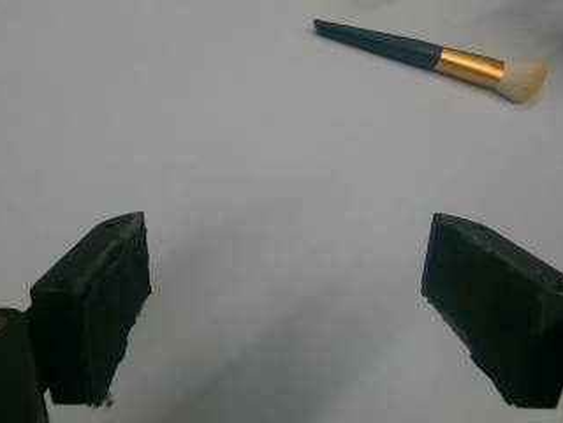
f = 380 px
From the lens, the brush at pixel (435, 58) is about 30 cm away.
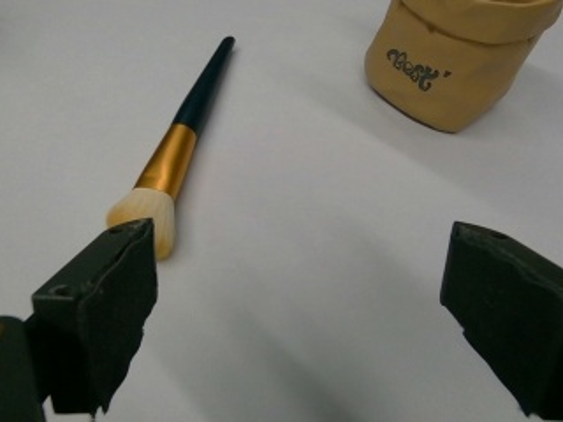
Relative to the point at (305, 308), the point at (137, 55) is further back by 11 cm.
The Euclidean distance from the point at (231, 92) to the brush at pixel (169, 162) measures 8 cm.
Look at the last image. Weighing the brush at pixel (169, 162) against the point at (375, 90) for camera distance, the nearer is the brush at pixel (169, 162).
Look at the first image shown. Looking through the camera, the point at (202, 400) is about 15 cm away.
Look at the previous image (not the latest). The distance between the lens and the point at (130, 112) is 24 cm.
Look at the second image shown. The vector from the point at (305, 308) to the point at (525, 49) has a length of 16 cm.
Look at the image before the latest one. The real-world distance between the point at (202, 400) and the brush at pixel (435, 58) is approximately 28 cm.
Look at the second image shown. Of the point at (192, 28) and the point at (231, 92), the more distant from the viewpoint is the point at (192, 28).
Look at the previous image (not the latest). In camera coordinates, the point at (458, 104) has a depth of 29 cm.
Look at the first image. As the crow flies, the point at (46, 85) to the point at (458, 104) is 29 cm.
